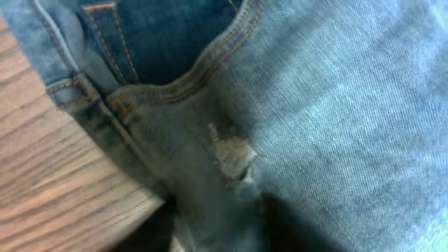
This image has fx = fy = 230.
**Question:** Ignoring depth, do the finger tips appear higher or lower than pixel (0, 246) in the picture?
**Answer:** higher

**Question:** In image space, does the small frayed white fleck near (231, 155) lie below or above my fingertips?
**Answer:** above

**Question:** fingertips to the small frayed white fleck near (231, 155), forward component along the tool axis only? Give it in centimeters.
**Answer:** ~1.8 cm

